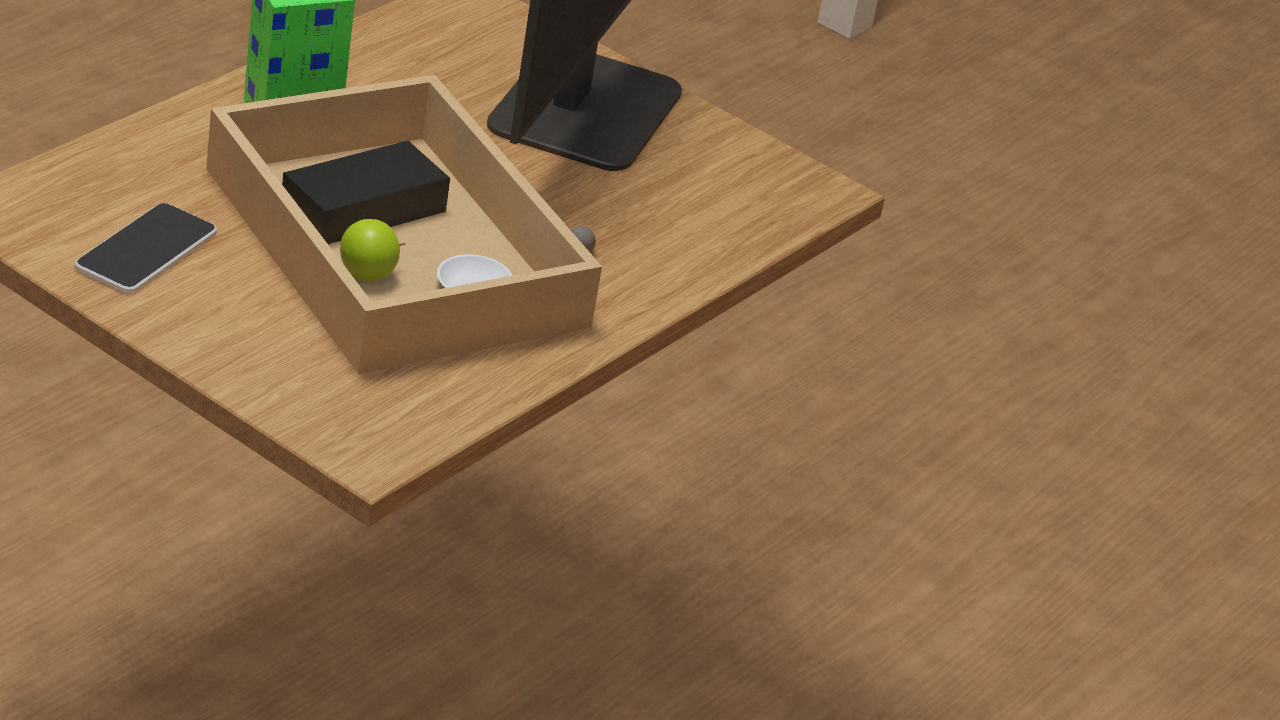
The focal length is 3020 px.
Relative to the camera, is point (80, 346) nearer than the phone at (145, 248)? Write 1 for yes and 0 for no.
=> 0
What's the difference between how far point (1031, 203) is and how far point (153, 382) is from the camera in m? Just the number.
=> 2.01
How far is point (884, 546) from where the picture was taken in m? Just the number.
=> 4.12
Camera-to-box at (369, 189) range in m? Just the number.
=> 3.11
